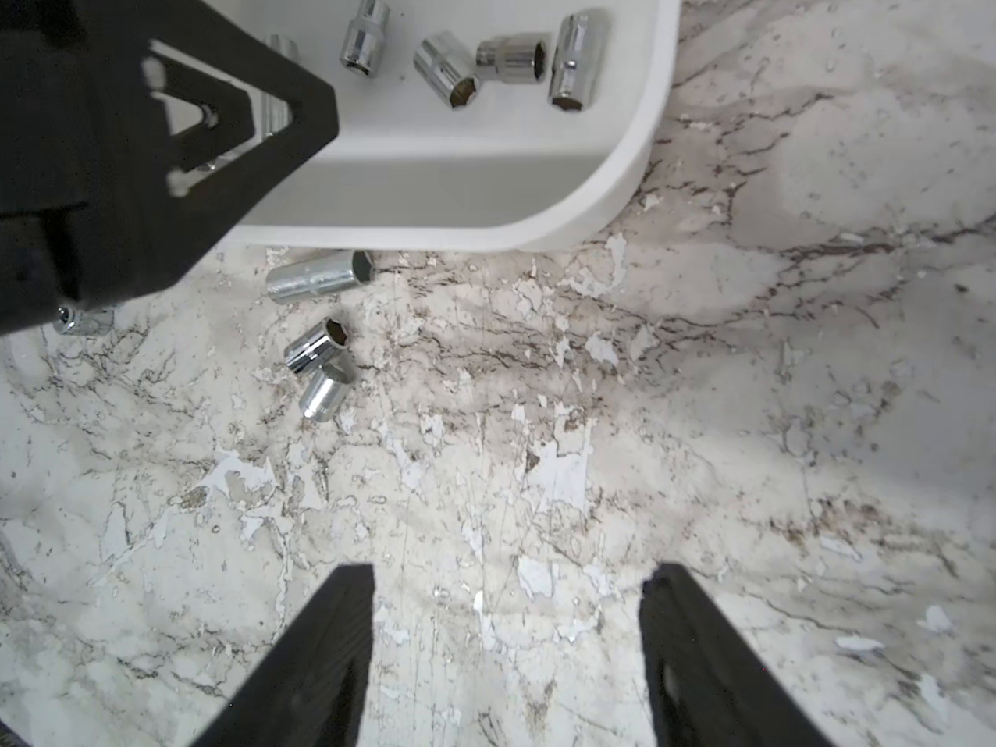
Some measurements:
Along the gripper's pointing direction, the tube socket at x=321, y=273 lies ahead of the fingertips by 14.6 centimeters.
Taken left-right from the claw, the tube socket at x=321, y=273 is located 7.6 centimeters left.
